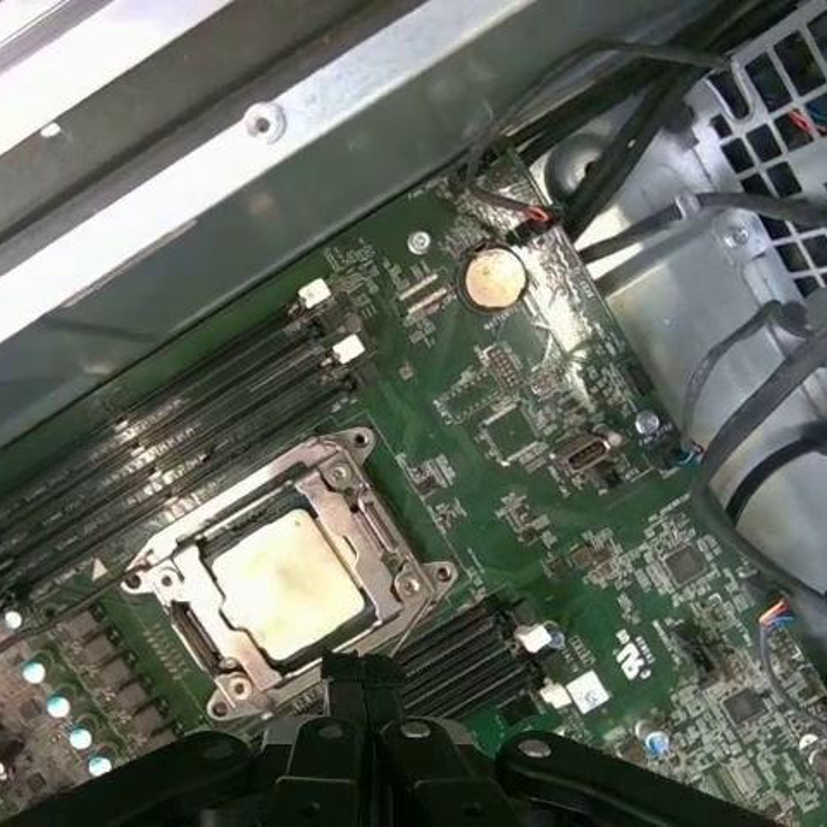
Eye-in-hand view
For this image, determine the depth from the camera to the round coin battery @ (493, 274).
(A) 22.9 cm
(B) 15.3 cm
A
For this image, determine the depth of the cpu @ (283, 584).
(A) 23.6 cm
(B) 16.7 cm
A
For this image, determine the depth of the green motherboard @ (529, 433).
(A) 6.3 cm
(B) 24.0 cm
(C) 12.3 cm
B
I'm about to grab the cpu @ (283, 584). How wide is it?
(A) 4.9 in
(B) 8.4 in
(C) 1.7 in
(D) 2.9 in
C
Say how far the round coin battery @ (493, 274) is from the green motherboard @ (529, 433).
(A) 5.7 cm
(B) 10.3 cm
A
